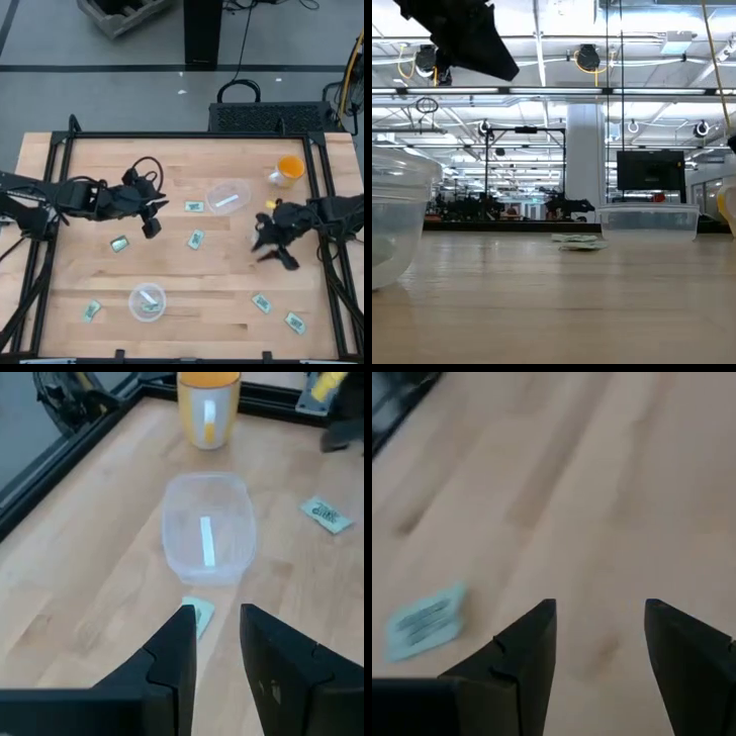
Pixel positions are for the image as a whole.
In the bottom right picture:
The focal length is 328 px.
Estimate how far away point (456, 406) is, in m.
0.315
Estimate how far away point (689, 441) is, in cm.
22.9
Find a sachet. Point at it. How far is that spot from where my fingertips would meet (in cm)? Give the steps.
Where the fingertips would meet: pixel (601, 611), depth ≈ 10.9 cm
Sachet: pixel (424, 620), depth ≈ 20.5 cm
Forward = object depth - fingertip depth = 20.5 - 10.9 = 9.6 cm
Right of the fingertips ≈ -10.1 cm
Down from the fingertips ≈ 2.2 cm
Distance = √(forward² + right² + down²) = √(9.6² + (-10.1)² + 2.2²) = 14.1 cm
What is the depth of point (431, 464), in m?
0.280
